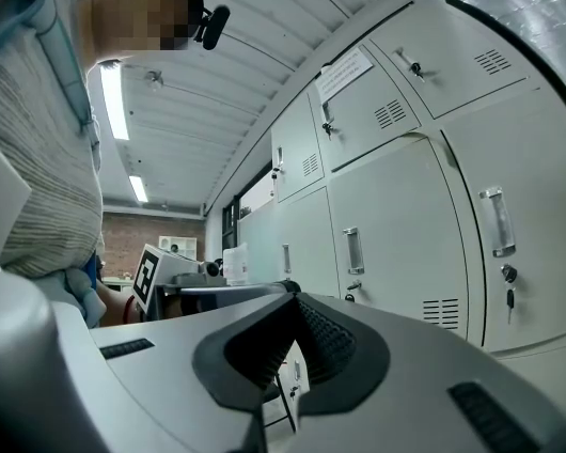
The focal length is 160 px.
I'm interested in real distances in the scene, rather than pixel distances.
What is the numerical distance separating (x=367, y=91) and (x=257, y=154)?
6.719ft

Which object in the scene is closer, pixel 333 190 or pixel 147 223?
pixel 333 190

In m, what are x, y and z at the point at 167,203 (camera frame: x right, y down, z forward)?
(-3.180, -0.570, 3.930)

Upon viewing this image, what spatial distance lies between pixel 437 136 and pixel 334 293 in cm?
43.9

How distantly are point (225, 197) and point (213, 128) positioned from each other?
1.848 meters

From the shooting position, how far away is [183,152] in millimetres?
2224

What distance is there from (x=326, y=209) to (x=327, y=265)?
0.515 ft

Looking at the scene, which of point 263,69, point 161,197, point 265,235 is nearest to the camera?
point 263,69

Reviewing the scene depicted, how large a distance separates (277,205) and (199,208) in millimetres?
4308

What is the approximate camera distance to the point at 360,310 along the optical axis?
84mm

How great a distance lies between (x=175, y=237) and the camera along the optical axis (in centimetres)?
404.6

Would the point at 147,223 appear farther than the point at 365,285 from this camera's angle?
Yes

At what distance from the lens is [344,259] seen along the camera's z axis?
0.389m

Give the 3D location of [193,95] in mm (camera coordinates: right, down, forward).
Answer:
(-1014, -1397, 1335)

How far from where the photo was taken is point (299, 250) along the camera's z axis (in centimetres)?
53.8

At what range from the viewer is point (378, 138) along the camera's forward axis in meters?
0.312

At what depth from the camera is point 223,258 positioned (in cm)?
170.4

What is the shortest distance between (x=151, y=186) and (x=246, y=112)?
291.5 centimetres

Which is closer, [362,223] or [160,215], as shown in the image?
[362,223]

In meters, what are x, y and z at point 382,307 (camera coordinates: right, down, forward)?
(0.209, 0.178, 0.293)

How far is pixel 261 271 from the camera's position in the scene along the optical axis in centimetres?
242.2

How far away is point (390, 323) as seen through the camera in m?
0.063

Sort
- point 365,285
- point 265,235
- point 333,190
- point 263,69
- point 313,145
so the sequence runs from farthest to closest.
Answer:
point 265,235 > point 263,69 > point 313,145 > point 333,190 > point 365,285
